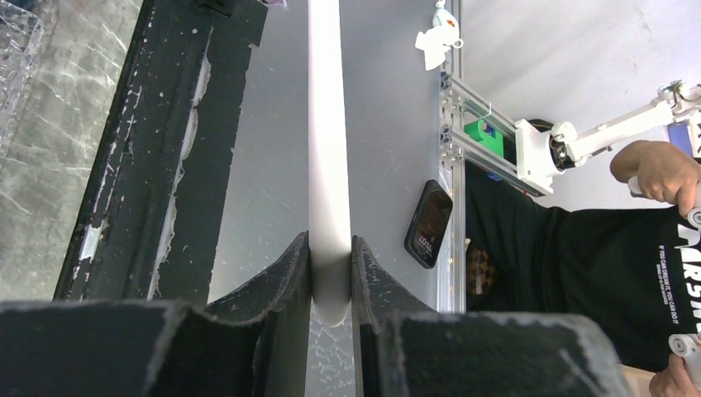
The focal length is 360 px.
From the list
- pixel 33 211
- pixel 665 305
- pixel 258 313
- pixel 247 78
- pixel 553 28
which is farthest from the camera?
pixel 553 28

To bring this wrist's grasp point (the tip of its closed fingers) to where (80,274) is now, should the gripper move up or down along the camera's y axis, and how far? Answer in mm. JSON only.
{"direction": "down", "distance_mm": 47}

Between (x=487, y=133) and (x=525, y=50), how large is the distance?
614 mm

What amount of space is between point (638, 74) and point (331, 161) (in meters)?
1.672

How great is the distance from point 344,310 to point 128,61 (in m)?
0.371

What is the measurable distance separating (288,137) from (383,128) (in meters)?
0.190

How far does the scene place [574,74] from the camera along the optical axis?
1319mm

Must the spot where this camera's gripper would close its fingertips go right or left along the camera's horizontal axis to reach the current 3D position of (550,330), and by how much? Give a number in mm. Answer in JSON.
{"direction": "right", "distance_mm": 25}

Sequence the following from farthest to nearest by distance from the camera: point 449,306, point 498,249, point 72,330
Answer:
point 498,249
point 449,306
point 72,330

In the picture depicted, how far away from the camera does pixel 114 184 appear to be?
33.6cm

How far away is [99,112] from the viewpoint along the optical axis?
0.338 meters

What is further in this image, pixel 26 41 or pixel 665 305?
pixel 665 305

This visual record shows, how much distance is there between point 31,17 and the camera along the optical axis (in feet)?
1.039

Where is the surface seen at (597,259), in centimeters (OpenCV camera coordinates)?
(56.5, 13.3, 80.6)

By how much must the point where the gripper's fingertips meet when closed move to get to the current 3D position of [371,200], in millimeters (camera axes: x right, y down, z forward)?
(40, -18, 397)

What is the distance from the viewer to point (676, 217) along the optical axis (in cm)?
72.2

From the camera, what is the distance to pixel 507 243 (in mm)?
938

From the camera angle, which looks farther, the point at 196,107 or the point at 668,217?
the point at 668,217

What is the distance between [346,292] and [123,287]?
0.292m

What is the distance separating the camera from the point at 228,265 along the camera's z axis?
0.389 meters

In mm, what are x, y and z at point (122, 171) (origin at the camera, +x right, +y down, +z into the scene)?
(-219, -28, 342)

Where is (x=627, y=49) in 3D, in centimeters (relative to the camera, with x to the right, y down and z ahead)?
(94.3, -51.3, 119.5)

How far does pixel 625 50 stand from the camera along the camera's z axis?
1200 millimetres

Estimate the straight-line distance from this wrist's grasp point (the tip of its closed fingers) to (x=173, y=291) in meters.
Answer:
0.271

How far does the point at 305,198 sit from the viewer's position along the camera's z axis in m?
0.469

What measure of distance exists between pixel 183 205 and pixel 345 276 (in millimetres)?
299
